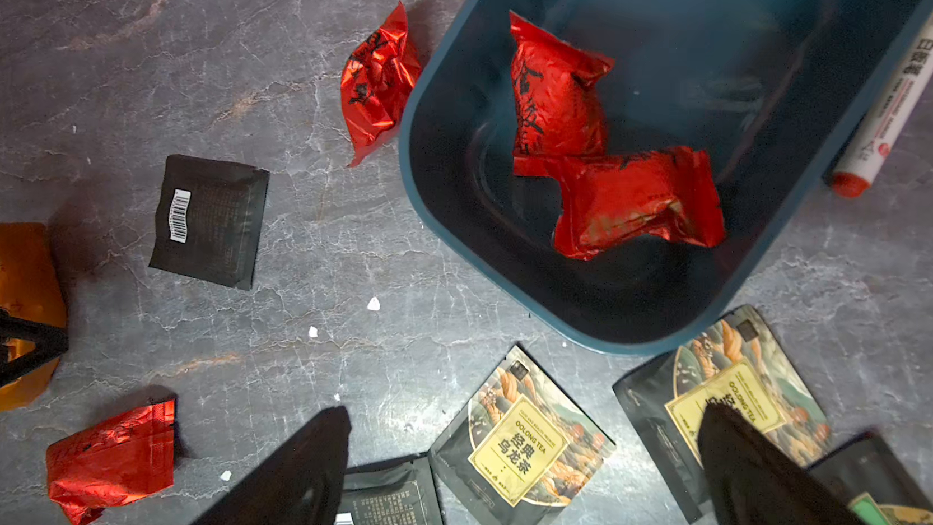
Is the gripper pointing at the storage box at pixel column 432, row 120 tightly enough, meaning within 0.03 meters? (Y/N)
N
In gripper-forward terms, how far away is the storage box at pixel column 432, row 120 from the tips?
12.9 centimeters in the pointing direction.
